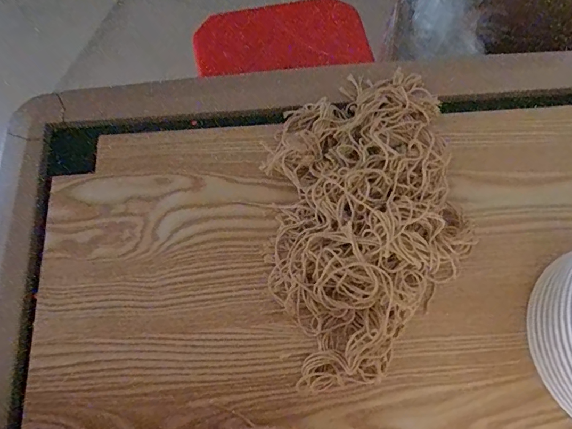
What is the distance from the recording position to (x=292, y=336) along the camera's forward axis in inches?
13.44

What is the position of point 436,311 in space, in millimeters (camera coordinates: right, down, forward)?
(130, 83, 351)

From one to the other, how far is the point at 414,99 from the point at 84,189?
0.326 m

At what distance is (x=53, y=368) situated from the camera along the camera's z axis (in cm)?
33.8

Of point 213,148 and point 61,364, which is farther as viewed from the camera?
point 213,148

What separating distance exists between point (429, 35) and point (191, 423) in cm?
69.0

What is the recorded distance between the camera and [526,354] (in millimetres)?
339

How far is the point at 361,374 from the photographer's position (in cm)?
33.0

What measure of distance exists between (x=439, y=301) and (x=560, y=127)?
22.7cm

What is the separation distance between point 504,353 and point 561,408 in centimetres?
5.5

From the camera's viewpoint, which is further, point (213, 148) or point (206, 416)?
point (213, 148)

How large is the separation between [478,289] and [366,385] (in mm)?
130

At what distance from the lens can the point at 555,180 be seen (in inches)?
15.55

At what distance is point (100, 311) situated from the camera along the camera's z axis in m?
0.357

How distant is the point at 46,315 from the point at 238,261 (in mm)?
173

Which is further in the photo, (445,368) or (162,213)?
(162,213)

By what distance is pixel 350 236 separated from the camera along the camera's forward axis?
322 mm

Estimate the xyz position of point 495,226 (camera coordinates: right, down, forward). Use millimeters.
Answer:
(193, 11, 376)

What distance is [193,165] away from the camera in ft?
1.306

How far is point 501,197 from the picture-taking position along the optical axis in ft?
1.266

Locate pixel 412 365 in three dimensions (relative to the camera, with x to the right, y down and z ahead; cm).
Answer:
(10.4, 12.5, 33.6)
